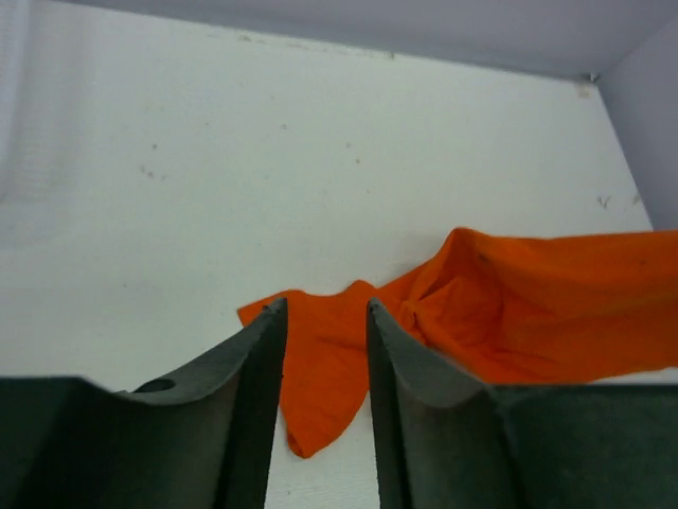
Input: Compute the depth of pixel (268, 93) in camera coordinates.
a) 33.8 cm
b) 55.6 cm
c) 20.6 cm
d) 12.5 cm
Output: b) 55.6 cm
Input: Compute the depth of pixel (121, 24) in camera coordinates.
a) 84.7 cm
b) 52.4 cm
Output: b) 52.4 cm
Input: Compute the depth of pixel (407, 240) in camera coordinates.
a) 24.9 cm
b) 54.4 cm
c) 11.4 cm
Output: b) 54.4 cm
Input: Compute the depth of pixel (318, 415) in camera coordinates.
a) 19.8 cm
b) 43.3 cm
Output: b) 43.3 cm
